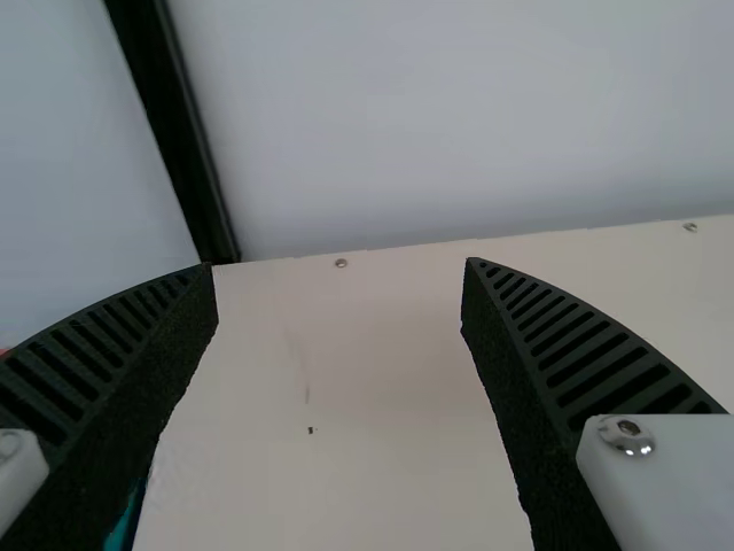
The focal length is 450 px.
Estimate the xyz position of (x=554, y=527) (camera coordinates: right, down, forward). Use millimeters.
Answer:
(32, 44, 76)

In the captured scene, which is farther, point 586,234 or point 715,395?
point 586,234

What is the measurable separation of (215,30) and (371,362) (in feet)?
1.103

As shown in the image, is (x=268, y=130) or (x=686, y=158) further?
(x=686, y=158)

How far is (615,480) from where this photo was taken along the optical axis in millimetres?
61

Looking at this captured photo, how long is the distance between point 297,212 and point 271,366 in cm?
20.3

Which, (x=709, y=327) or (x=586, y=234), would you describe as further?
(x=586, y=234)

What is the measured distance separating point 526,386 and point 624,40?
50.4cm

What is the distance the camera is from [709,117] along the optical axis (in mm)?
526

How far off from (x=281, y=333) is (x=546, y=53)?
0.392 m

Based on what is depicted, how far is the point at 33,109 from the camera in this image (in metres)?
0.430

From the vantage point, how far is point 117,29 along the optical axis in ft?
1.165

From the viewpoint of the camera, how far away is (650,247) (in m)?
0.535

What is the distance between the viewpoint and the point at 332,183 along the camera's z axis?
0.525 metres

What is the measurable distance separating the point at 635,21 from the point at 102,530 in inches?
22.21

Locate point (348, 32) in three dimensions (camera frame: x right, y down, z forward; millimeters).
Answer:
(-18, -221, 417)

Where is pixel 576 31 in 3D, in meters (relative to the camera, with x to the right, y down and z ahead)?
(0.209, -0.236, 0.442)

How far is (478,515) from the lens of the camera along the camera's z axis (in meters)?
0.327

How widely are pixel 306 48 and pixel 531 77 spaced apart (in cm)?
23.5

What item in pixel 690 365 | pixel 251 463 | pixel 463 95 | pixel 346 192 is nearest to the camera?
pixel 251 463

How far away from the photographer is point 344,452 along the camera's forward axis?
36.3 cm

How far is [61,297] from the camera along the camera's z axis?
0.595 metres

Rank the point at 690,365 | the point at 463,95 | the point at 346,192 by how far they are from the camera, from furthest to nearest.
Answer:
the point at 346,192, the point at 463,95, the point at 690,365
